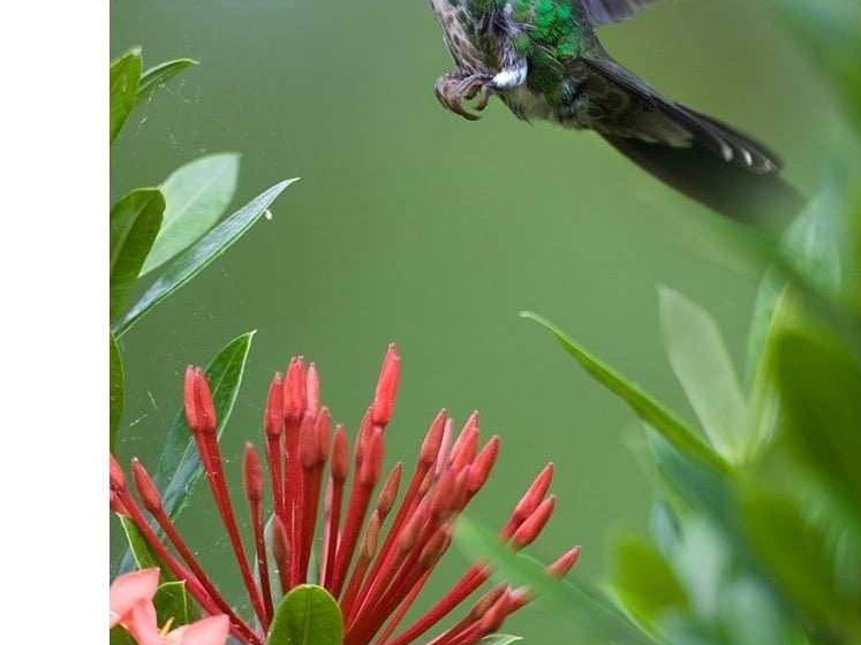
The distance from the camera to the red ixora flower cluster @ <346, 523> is 14.5in.
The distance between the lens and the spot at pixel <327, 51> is 17.1in.
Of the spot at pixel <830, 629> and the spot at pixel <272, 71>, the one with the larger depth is the spot at pixel <272, 71>.
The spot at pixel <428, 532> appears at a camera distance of 14.4in.
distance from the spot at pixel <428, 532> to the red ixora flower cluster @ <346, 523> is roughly 0.5in
